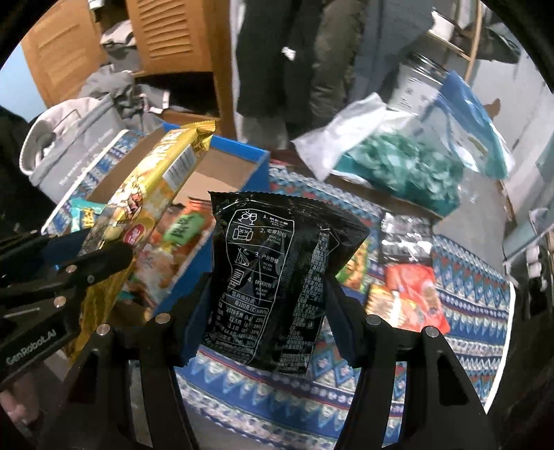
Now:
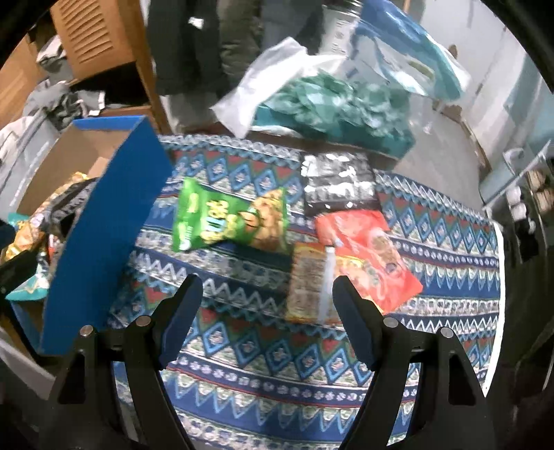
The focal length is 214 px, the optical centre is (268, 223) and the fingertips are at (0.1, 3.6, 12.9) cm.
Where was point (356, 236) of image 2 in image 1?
[413, 285]
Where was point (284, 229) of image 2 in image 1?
[364, 272]
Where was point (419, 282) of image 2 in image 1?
[448, 324]
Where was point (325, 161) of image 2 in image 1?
[400, 222]
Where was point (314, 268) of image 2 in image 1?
[385, 306]
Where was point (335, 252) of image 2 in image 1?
[399, 295]
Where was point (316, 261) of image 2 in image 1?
[387, 301]
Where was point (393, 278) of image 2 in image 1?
[433, 319]
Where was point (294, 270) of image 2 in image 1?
[369, 306]
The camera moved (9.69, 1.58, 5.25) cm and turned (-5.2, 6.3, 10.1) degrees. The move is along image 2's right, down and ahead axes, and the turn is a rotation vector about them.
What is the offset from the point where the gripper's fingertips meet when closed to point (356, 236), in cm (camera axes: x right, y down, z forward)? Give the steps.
Same point in image 1: (413, 285)
Lens distortion: too large to triangulate
Estimated depth ≈ 23.6 cm
Right of the camera ≈ 10.4 cm
Down from the camera ≈ 1.5 cm
Offset = (right, down, depth) - fingertips = (10.4, 1.5, 23.6) - (0.1, 3.6, 12.9) = (10.3, -2.1, 10.7) cm
Would the fingertips close on that exact spot? no
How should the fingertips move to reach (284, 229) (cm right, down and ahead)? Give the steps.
Same point in image 1: (364, 272)
Lens distortion: too large to triangulate
Estimated depth ≈ 24.8 cm
Right of the camera = (x - centre x) · depth / focal length = (284 - 268) · 24.8 / 214 = 1.9 cm
Down from the camera = (y - centre y) · depth / focal length = (229 - 223) · 24.8 / 214 = 0.7 cm
Offset = (right, down, depth) - fingertips = (1.9, 0.7, 24.8) - (0.1, 3.6, 12.9) = (1.8, -2.9, 11.9) cm
Would the fingertips close on that exact spot? no
